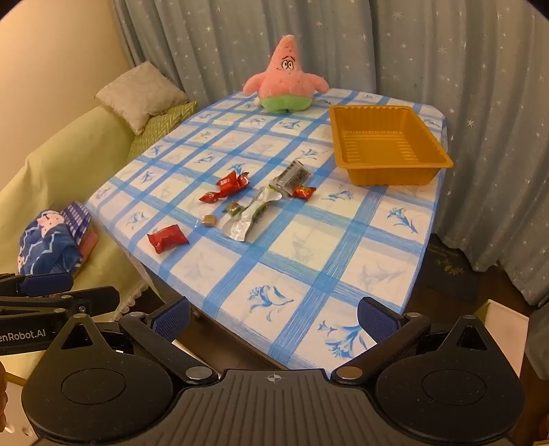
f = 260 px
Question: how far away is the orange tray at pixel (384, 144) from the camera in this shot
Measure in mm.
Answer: Depth: 532 millimeters.

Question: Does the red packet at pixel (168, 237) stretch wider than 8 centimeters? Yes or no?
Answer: No

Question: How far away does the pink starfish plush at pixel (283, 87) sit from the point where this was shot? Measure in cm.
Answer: Maybe 63.7 centimeters.

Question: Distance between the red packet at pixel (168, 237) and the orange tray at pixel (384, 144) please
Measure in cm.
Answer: It's about 50.0 centimeters.

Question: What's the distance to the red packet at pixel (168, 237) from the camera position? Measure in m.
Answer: Its depth is about 0.409 meters.

